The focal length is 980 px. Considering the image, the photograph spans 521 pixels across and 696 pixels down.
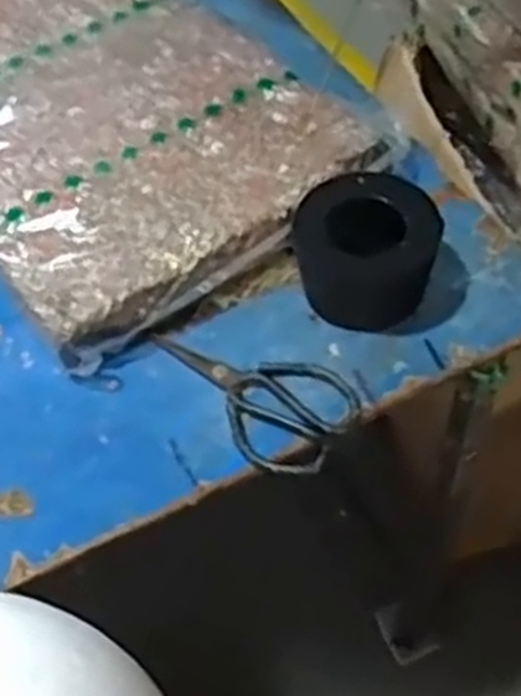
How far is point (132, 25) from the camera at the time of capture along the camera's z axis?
3.408ft

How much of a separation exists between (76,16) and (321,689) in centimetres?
93.9

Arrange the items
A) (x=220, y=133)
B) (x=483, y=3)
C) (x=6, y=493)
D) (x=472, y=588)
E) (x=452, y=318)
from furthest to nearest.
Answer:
(x=472, y=588) → (x=483, y=3) → (x=220, y=133) → (x=452, y=318) → (x=6, y=493)

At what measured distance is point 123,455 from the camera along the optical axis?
0.75m

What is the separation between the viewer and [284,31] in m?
1.15

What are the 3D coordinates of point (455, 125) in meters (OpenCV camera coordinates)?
(0.250, -0.283, 1.267)

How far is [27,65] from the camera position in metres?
1.00

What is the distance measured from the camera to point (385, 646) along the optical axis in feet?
4.51

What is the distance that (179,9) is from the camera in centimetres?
105.5

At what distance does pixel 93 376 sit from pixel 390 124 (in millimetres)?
375

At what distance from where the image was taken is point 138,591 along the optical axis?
1.41 meters

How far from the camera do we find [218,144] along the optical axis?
90.1 centimetres

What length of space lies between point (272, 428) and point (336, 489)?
2.283ft

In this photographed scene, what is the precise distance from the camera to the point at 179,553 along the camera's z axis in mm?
1421

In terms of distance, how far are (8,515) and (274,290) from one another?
0.30 metres

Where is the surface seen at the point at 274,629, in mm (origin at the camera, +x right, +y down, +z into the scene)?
(21, 410, 1403)

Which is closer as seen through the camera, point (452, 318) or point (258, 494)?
point (452, 318)

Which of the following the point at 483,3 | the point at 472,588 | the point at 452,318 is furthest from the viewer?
the point at 472,588

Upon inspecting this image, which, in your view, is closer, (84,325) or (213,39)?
(84,325)

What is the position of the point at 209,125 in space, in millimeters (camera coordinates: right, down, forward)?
(-48, -206, 919)

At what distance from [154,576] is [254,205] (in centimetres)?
74.1

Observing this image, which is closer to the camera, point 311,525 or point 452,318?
point 452,318

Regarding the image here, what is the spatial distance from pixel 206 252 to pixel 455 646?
0.79 meters
